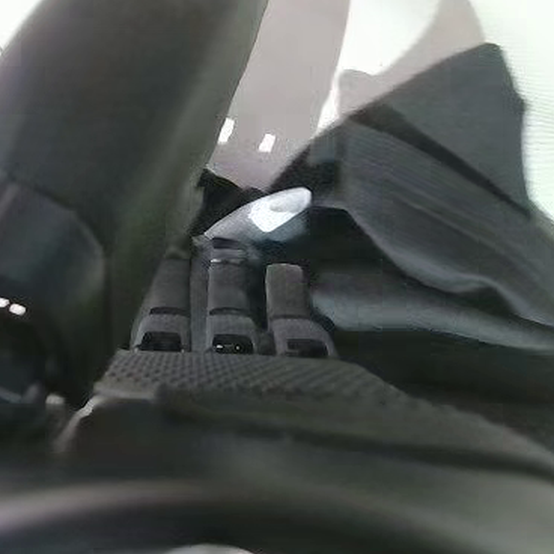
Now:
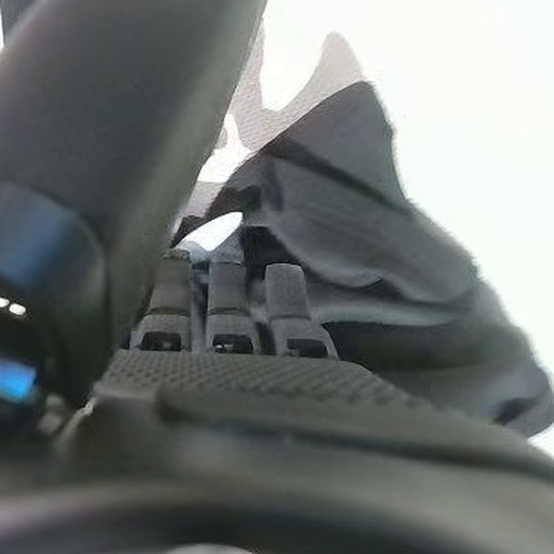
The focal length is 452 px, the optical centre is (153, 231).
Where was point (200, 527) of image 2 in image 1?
on the gripper
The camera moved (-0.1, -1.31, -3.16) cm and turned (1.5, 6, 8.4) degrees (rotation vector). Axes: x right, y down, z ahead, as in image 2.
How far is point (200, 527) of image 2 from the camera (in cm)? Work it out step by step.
Match in image 1: it moves with the camera, so can't triangulate
Depth ≈ 4.3 cm
